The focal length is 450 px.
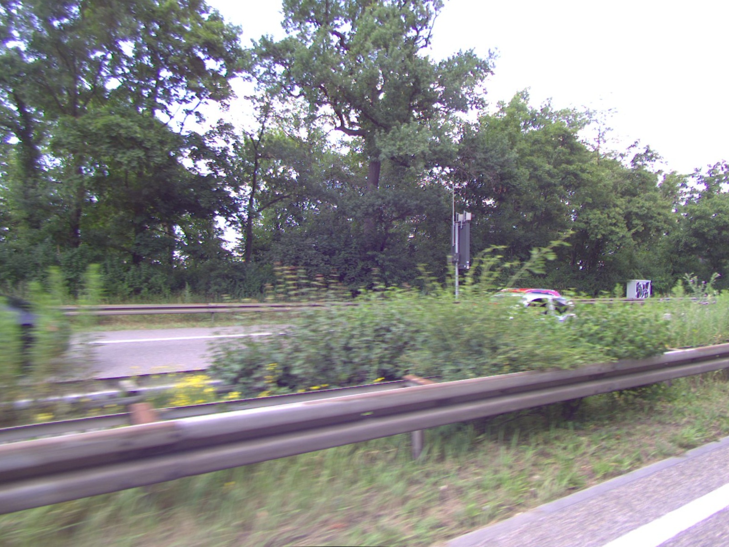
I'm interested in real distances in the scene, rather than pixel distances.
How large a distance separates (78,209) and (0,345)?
18065mm

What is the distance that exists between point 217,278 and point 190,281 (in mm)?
1653

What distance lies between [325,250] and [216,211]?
5803 mm

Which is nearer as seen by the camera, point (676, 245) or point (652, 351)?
point (652, 351)

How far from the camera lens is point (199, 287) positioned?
1991 cm

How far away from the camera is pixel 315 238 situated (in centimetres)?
2297

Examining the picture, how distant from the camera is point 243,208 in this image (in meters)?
19.3

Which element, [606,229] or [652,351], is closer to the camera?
[652,351]

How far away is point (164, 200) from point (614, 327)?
683 inches

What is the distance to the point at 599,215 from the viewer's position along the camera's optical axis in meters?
28.6

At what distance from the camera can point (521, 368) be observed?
12.8ft

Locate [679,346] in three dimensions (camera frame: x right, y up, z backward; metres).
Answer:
(3.72, -0.83, -5.51)

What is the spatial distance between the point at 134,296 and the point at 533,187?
2430cm

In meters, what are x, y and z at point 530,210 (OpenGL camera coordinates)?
(11.78, 4.34, -32.74)

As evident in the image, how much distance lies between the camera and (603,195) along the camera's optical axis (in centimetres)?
3008

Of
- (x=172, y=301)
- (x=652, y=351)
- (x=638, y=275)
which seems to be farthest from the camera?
(x=638, y=275)

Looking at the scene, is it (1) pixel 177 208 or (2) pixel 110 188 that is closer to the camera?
(2) pixel 110 188

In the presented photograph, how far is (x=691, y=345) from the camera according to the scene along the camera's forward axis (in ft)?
21.5

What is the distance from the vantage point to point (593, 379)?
437 centimetres

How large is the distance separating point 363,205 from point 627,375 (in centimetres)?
1693

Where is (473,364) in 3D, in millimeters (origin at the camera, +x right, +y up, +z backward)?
(910, -742, -3833)

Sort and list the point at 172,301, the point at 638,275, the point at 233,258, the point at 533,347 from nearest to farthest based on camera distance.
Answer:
the point at 533,347
the point at 172,301
the point at 233,258
the point at 638,275

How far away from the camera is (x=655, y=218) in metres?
31.1
